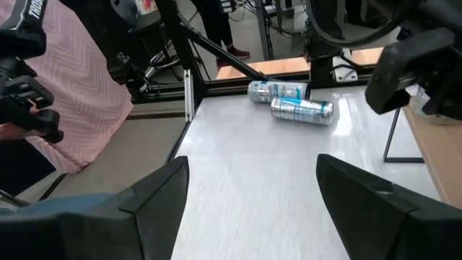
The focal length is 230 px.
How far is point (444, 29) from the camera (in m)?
0.14
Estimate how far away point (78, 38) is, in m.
2.02
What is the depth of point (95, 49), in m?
2.16
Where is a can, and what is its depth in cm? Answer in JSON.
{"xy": [312, 111], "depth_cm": 51.3}
